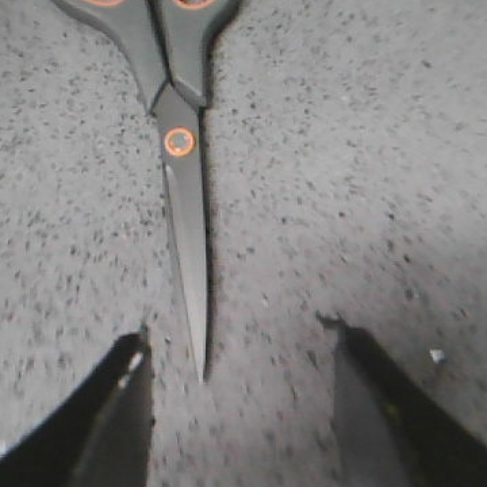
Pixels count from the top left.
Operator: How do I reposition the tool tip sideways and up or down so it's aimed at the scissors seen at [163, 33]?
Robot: 3cm left; 4cm up
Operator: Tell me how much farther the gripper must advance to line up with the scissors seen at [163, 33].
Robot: 17cm
